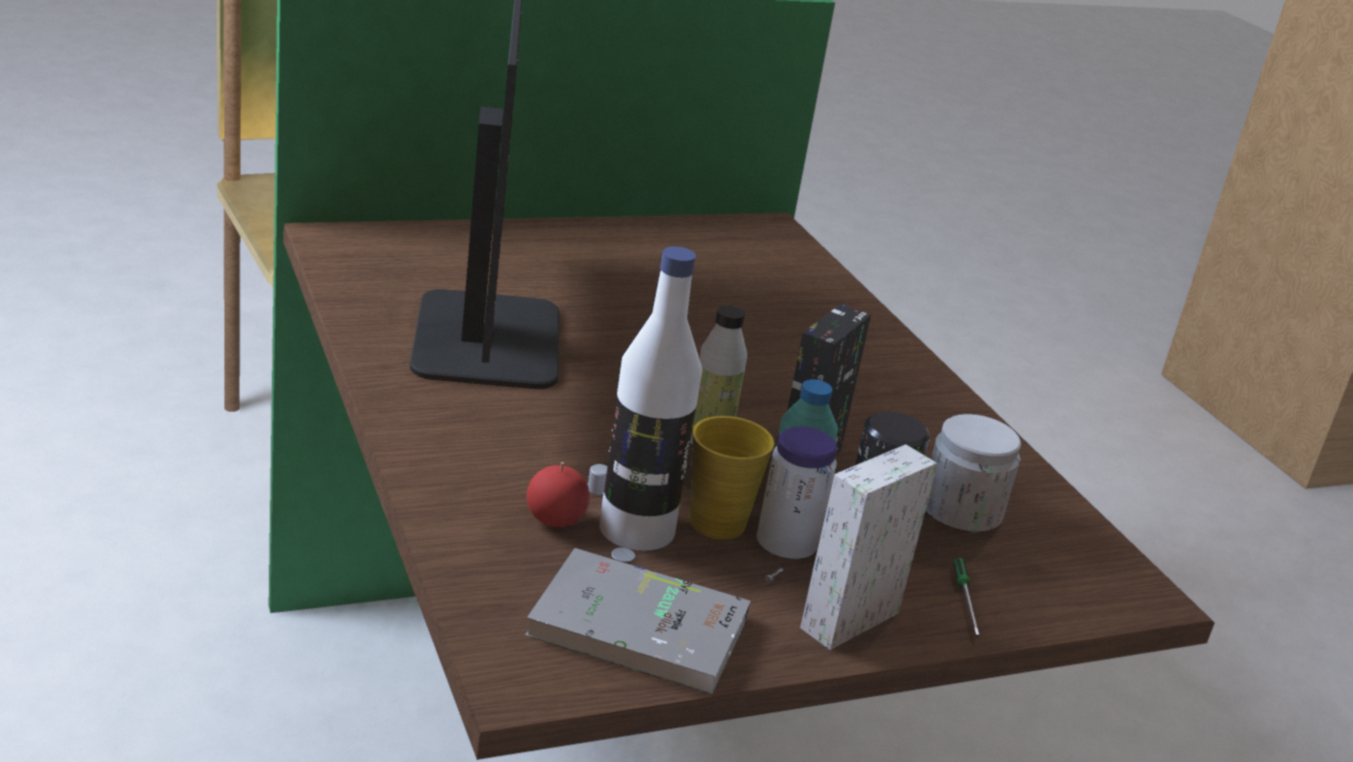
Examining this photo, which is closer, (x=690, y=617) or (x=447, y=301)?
(x=690, y=617)

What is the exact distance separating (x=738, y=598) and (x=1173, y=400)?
2285 millimetres

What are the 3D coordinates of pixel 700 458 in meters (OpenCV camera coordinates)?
(0.023, 0.076, 1.484)

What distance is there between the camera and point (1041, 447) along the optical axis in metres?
3.15

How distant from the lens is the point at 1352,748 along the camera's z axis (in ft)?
7.94

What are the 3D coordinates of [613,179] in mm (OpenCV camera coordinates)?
(-91, -289, 2183)

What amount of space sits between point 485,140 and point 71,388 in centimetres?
149.4

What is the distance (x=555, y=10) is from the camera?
79.74 inches

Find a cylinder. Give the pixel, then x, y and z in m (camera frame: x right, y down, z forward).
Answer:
[597,479], at (-0.080, 0.100, 1.552)

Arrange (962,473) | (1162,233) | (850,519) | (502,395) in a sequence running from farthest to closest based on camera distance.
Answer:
(1162,233), (502,395), (962,473), (850,519)

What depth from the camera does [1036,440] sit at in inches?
124.82

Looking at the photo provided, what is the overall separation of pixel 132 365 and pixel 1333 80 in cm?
241.2

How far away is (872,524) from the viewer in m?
1.34

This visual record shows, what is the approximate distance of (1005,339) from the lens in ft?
11.76

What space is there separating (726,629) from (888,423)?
0.972ft

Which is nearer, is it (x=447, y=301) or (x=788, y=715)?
(x=447, y=301)

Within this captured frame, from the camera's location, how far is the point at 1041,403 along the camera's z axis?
3320 millimetres

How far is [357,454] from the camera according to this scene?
2255 millimetres

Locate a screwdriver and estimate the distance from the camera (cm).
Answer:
(964,584), 149.8 cm
